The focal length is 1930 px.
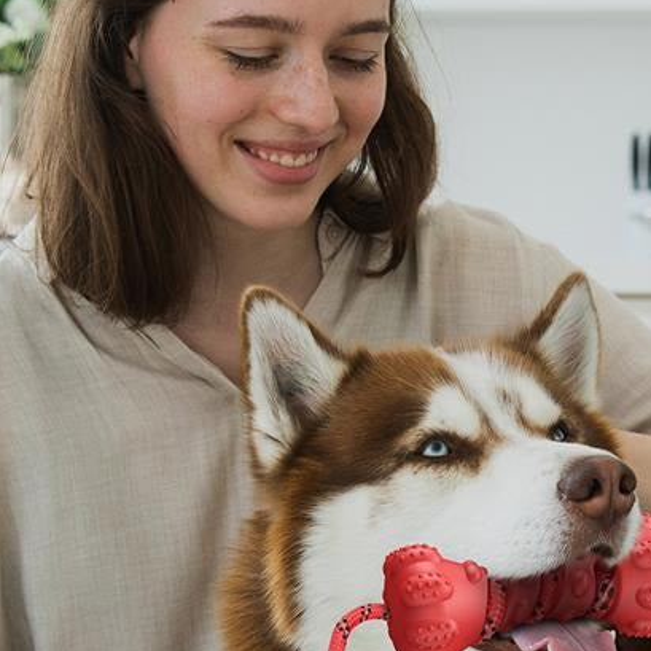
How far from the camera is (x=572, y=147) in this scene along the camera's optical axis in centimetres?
604

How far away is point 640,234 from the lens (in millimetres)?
5955

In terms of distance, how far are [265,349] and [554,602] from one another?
326 mm

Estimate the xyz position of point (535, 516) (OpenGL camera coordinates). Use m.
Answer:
(0.14, -0.13, -1.31)

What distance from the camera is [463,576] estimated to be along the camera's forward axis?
4.22 feet

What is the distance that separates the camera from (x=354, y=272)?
1891 millimetres

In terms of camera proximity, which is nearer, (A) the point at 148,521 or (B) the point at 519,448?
(B) the point at 519,448

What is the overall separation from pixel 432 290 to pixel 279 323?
0.40 m

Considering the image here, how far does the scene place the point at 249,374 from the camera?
153 centimetres

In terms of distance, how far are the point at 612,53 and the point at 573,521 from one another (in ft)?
15.9

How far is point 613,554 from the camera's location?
4.37 feet

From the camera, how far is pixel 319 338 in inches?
60.1

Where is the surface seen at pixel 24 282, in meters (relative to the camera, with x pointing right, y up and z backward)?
(-0.28, 0.04, -1.83)

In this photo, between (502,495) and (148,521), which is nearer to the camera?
(502,495)

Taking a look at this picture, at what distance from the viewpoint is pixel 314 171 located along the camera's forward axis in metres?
1.74

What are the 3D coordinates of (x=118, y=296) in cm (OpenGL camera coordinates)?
(-19, 3, -178)

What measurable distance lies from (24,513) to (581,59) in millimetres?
4522

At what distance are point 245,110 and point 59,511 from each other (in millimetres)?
392

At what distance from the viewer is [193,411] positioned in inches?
70.2

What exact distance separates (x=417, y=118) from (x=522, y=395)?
51 centimetres

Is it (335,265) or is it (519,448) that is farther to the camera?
(335,265)
